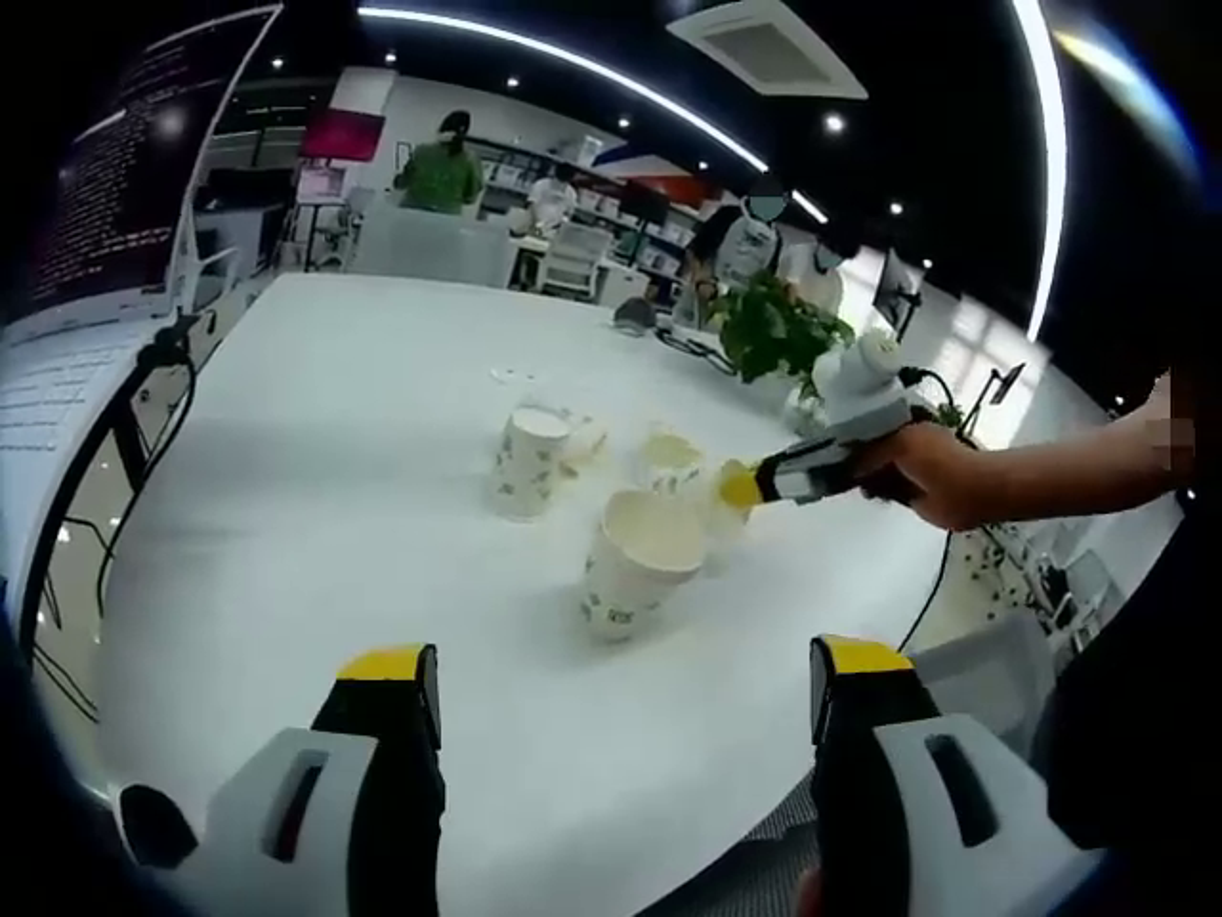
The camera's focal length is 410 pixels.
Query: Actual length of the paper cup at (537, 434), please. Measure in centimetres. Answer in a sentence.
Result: I make the paper cup at (537, 434) about 9.9 centimetres.
